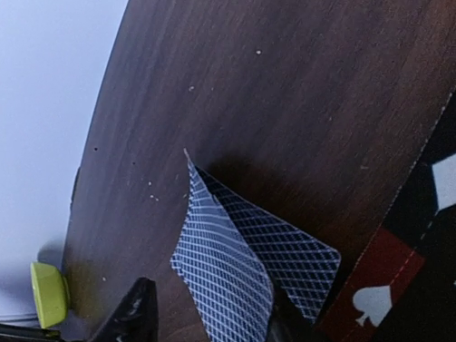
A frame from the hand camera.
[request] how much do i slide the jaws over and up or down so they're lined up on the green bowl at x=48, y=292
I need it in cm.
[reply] left 22.0 / down 27.9
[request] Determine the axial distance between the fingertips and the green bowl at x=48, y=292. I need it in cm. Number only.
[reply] 17.7
